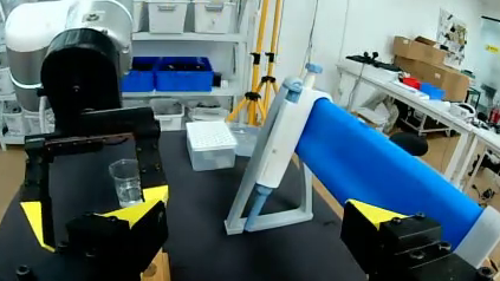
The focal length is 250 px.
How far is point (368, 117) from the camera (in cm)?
247.8
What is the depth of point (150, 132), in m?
0.202
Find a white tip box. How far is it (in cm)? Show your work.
Pixel: (213, 144)
Opposite edges: (187, 146), (236, 143)
Span in the image = sqrt((236 - 187)^2 + (146 - 143)^2) = 49 px
Physical span ≈ 11.3 cm
Distance = focal length * physical span / span in the image = 250 * 11.3 / 49 = 57.7 cm
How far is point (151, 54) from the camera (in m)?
2.101
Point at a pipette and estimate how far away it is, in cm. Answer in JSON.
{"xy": [283, 137], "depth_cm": 26.1}
